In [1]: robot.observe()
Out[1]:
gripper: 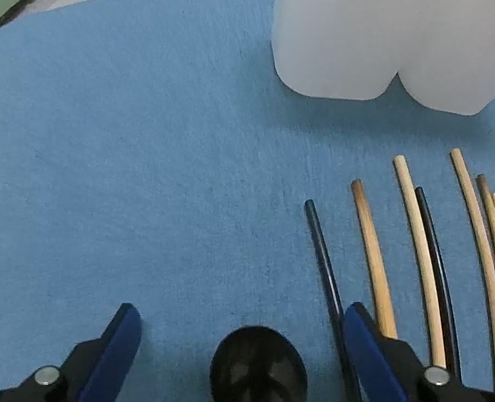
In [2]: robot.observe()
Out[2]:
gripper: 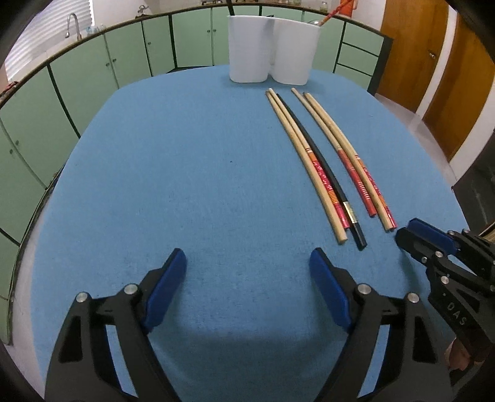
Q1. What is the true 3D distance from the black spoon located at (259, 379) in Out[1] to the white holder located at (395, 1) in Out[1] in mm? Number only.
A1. 150

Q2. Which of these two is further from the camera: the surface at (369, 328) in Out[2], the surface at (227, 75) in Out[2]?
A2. surface at (227, 75) in Out[2]

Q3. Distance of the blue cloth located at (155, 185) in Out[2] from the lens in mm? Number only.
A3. 151

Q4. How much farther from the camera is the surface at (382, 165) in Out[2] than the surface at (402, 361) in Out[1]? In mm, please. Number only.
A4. 98

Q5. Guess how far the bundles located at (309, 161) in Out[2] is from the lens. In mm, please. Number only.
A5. 165

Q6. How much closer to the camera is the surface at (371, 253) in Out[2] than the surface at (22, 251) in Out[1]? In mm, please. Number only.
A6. 21

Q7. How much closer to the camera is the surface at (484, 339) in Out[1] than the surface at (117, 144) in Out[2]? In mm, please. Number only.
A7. 50

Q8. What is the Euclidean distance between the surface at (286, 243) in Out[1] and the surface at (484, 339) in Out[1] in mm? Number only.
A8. 121

